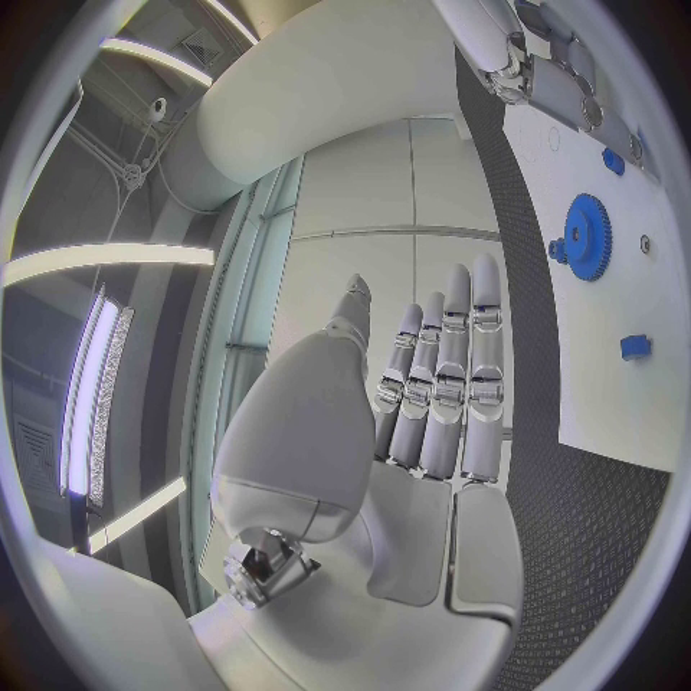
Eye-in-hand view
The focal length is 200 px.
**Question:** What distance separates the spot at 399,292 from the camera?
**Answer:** Its depth is about 97.5 centimetres.

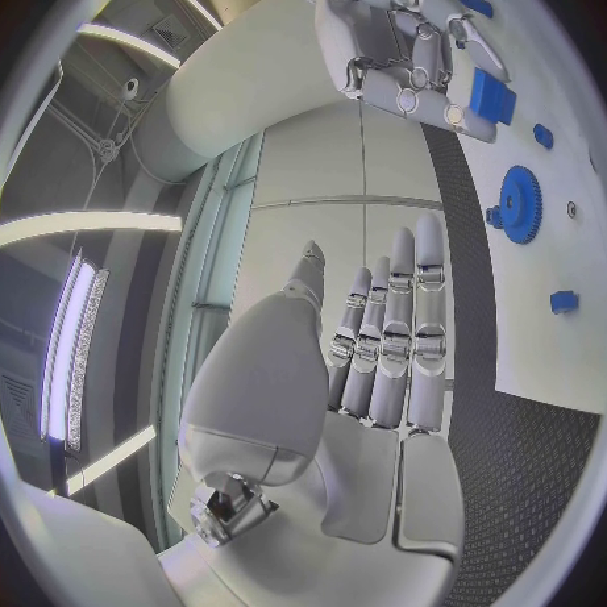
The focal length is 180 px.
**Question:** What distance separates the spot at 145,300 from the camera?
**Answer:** Its depth is about 132.6 centimetres.

